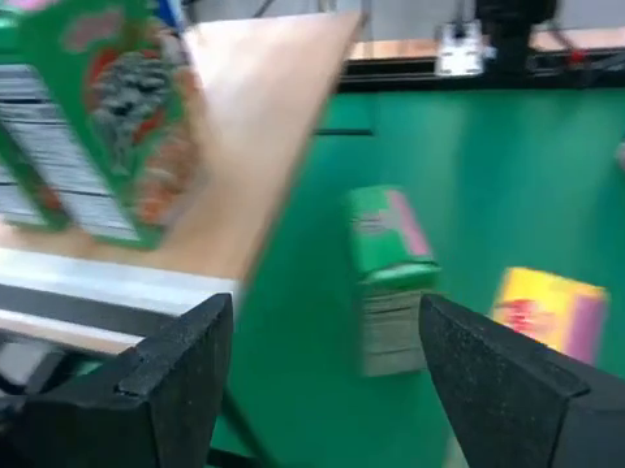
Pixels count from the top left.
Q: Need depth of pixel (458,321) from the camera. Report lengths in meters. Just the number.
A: 0.088
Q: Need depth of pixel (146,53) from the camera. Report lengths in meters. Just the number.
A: 0.201
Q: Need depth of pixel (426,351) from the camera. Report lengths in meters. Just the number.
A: 0.102
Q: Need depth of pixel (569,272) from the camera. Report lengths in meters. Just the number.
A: 0.357
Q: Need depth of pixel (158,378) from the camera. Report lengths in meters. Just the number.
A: 0.062
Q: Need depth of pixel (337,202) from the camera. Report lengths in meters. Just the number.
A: 0.457
